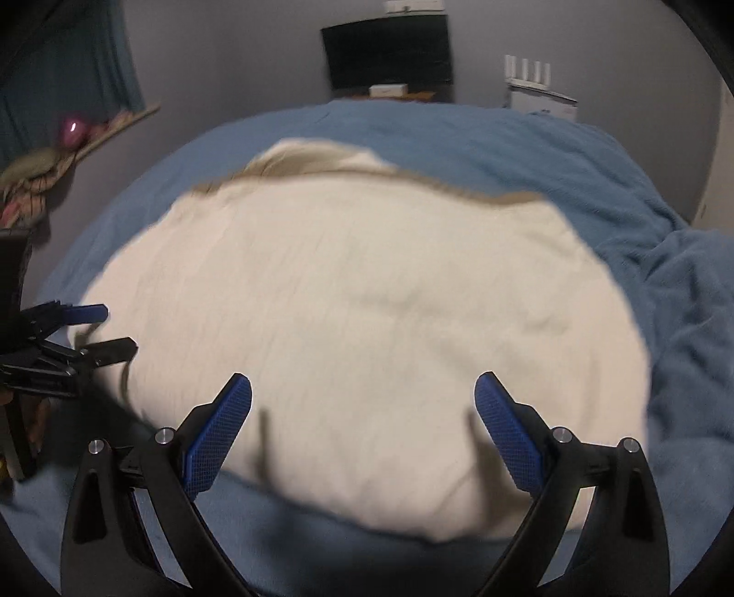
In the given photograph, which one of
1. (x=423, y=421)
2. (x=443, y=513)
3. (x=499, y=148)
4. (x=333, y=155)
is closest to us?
(x=443, y=513)

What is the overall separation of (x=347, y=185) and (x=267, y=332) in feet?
0.512

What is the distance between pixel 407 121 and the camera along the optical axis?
1.885ft

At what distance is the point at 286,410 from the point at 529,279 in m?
0.174

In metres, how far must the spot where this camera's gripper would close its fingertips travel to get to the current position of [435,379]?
0.036

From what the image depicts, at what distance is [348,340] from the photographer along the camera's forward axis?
0.519 feet

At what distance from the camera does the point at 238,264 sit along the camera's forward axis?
0.670 feet

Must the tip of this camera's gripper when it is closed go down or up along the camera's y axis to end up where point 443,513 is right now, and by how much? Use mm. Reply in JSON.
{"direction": "down", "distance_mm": 57}

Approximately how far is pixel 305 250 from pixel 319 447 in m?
0.135

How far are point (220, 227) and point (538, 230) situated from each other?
29.5 cm

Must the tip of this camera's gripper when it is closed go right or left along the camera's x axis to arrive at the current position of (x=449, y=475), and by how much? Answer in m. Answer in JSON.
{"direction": "right", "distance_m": 0.036}

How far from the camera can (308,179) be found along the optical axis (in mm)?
270

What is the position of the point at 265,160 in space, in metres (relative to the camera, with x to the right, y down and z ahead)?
(-0.119, -0.167, 0.296)

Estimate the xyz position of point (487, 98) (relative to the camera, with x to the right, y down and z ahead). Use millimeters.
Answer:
(692, -1155, 1224)

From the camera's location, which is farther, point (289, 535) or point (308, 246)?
point (308, 246)

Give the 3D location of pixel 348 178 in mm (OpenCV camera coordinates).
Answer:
(-17, -119, 260)

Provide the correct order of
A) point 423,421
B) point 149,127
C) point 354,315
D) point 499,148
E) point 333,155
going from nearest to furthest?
1. point 423,421
2. point 354,315
3. point 333,155
4. point 499,148
5. point 149,127

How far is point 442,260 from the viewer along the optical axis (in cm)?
18.5

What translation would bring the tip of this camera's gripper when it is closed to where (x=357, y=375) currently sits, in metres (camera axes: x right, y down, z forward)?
(-0.006, 0.002, 0.017)

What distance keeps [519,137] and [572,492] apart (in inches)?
25.23

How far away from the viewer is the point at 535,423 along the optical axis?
71 mm

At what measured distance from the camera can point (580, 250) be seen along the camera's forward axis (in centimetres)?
19.5

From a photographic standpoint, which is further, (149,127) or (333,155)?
(149,127)

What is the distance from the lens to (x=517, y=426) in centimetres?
7.3

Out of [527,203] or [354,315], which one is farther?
[527,203]

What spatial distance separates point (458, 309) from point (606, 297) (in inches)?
4.91

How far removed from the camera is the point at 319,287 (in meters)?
0.182
